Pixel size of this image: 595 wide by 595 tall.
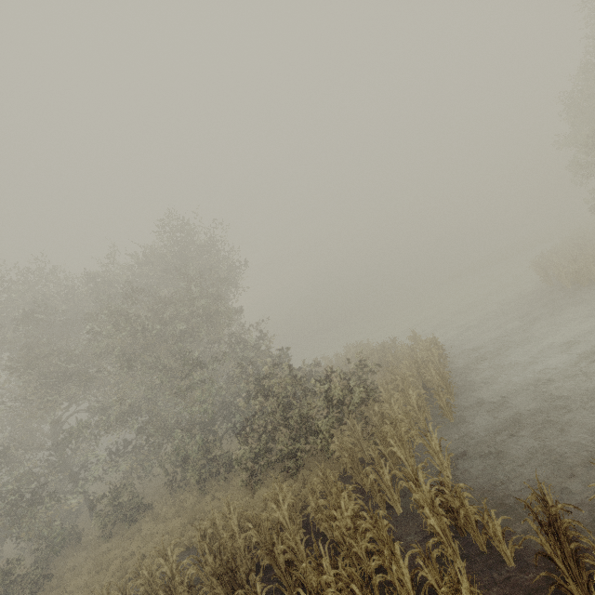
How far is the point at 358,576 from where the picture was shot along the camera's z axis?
579 centimetres

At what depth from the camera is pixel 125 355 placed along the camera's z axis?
14969 mm

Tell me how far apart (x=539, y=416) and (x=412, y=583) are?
287 inches

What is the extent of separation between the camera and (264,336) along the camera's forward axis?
69.0ft

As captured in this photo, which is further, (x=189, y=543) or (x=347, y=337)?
(x=347, y=337)

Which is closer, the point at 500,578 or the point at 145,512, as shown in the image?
the point at 500,578

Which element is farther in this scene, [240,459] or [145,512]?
[145,512]

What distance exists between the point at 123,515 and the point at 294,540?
12.9 m

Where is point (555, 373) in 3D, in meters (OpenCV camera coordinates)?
(10.10, 2.97, 11.65)

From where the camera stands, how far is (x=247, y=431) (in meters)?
14.2

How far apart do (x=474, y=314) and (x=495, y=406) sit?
55.7ft

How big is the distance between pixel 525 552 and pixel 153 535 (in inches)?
565

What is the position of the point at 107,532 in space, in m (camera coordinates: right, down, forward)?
(-9.94, 12.27, 15.55)

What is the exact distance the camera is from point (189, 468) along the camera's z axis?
1496 centimetres

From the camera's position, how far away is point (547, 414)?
379 inches

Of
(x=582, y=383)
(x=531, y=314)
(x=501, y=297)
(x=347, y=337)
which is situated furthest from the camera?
(x=347, y=337)

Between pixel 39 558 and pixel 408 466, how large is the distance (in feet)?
63.7

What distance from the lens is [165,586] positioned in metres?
7.74

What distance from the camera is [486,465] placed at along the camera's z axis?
8.71 m

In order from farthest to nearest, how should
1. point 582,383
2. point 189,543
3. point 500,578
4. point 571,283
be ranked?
1. point 571,283
2. point 189,543
3. point 582,383
4. point 500,578
